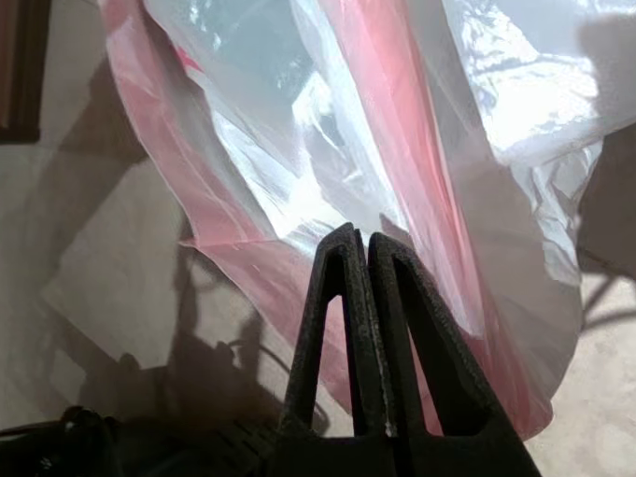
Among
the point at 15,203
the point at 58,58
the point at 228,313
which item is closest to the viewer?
the point at 228,313

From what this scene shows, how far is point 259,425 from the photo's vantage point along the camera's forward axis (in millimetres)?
592

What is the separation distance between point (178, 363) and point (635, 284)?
46.2 cm

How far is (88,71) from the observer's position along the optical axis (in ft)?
2.208

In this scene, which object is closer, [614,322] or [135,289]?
[614,322]

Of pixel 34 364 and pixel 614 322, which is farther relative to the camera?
pixel 34 364

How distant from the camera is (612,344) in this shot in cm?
41.2

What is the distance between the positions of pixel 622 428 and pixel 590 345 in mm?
64

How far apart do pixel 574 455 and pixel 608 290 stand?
0.130 metres

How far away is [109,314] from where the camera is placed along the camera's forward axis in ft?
2.332

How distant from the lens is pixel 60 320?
2.526 feet

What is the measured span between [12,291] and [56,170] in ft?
0.687

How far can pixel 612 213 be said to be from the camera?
39.9cm

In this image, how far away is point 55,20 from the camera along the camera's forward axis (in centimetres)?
68.6

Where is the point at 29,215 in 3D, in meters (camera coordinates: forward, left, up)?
(0.781, 0.373, 0.029)

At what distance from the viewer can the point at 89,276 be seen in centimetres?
72.8

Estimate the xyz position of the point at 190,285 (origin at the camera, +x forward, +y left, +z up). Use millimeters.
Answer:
(636, 134, -50)

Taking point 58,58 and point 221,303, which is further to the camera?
point 58,58

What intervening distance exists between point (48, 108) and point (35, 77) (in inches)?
1.49

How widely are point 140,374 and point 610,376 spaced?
500 millimetres

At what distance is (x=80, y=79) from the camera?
681 mm

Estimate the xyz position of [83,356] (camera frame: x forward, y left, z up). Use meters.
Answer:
(0.747, 0.294, -0.148)

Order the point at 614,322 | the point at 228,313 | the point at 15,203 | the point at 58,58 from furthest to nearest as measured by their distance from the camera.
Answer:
the point at 15,203
the point at 58,58
the point at 228,313
the point at 614,322
